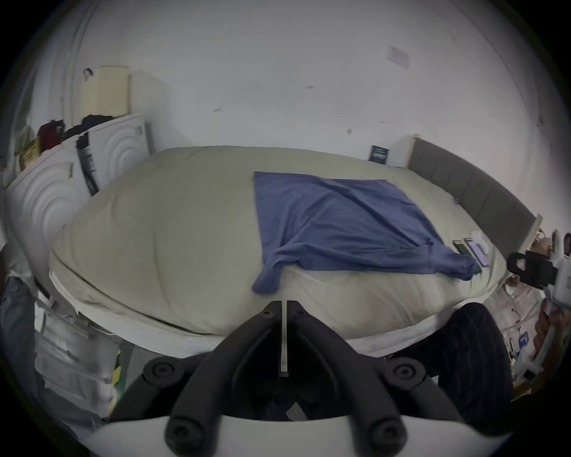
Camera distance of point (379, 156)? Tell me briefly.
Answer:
Maybe 1197 millimeters.
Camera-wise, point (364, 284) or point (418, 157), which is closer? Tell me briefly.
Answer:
That would be point (364, 284).
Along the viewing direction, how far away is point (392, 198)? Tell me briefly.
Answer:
543 millimeters, roughly.
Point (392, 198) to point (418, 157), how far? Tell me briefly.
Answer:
I'd say 952 millimeters.
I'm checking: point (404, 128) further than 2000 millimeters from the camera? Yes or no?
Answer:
no
